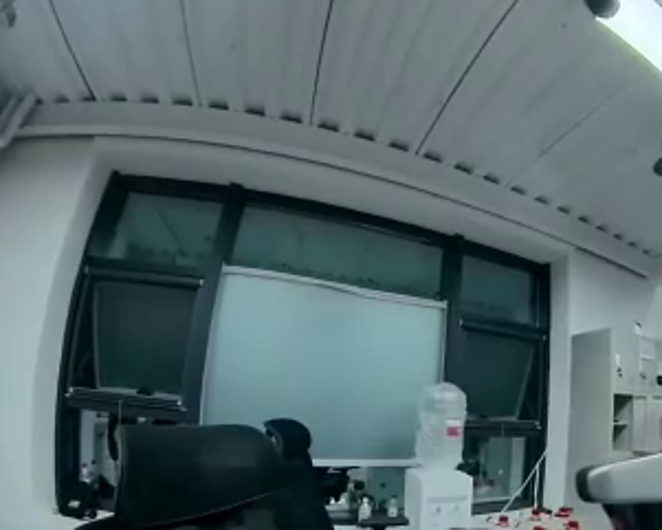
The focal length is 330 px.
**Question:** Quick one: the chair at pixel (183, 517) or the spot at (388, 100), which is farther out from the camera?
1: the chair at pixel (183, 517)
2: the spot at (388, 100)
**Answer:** 2

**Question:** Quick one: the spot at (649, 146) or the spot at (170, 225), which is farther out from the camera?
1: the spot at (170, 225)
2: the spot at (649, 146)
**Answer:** 1

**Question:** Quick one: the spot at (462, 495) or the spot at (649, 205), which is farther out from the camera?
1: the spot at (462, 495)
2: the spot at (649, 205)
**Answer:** 2

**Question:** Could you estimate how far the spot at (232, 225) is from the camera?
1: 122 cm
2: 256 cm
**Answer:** 2

